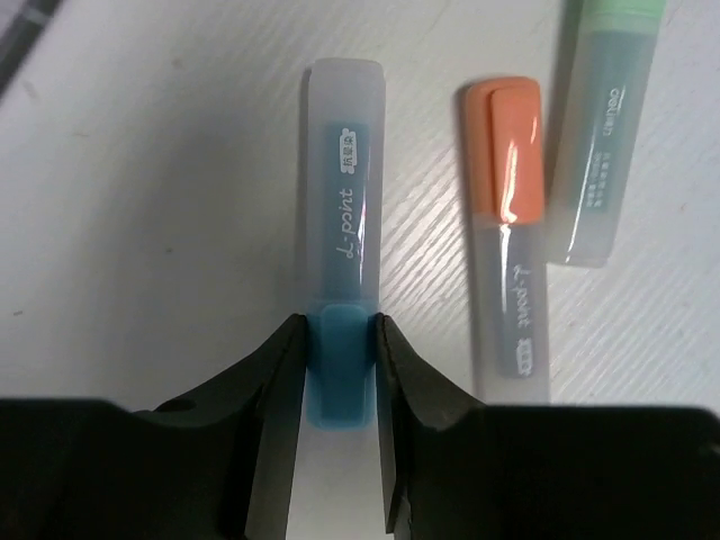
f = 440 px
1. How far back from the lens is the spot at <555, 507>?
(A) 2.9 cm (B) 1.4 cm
(A)
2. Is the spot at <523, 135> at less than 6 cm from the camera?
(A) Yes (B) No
(B)
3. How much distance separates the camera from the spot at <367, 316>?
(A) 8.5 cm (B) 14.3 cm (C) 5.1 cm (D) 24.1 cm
(B)
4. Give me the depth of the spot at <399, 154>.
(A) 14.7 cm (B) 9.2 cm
(A)
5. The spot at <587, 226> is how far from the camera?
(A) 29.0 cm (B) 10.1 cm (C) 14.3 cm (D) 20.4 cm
(C)
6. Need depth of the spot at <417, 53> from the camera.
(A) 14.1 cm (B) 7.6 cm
(A)
